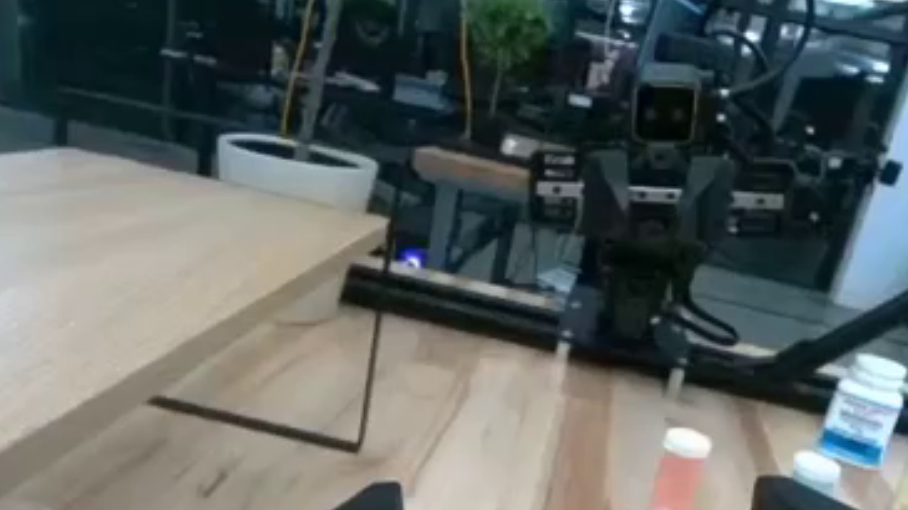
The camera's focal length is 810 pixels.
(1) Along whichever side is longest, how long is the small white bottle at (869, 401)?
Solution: 0.089 meters
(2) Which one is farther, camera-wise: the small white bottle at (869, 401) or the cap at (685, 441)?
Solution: the small white bottle
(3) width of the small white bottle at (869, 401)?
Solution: 0.048 meters
